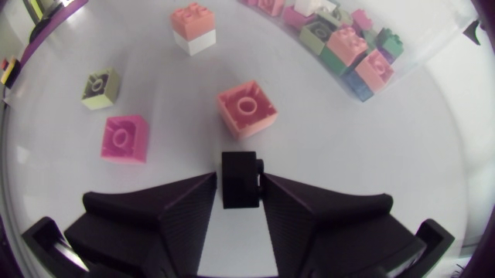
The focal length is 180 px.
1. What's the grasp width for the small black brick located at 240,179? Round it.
2 cm.
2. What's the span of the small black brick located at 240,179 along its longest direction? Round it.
3 cm.
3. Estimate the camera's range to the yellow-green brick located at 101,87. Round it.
12 cm.
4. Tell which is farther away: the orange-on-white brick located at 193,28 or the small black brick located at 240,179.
The orange-on-white brick.
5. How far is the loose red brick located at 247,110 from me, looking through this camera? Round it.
12 cm.
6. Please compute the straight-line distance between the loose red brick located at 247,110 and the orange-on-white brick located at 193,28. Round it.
9 cm.
